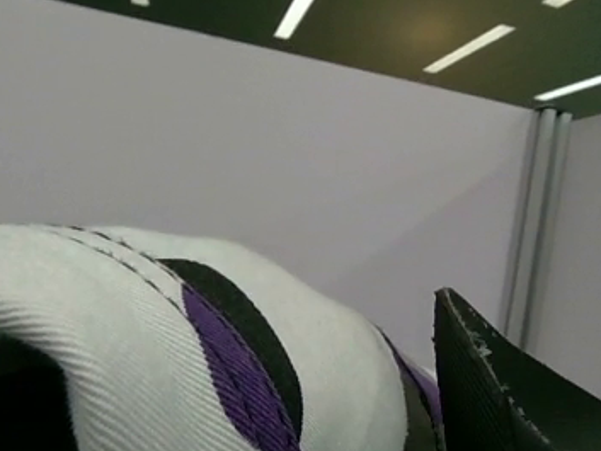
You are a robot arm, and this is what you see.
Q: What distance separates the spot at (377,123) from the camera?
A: 69.3cm
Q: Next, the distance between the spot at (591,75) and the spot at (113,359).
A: 255.9cm
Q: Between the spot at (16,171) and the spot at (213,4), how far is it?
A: 185.0cm
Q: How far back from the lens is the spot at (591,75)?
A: 232.7cm
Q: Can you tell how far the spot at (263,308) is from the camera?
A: 10.4cm
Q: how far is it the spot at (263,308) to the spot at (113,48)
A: 60.7cm
